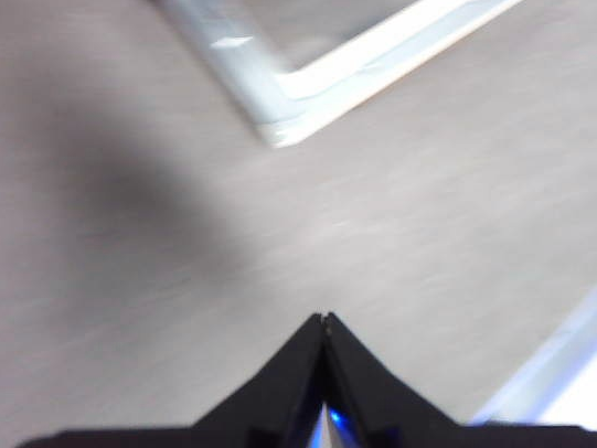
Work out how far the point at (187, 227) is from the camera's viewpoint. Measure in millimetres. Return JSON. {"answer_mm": 352}
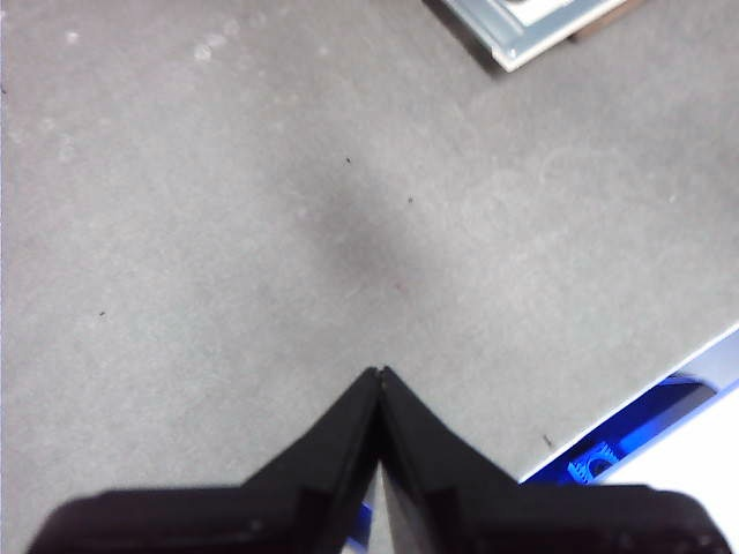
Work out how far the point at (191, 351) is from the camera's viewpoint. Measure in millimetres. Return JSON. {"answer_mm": 380}
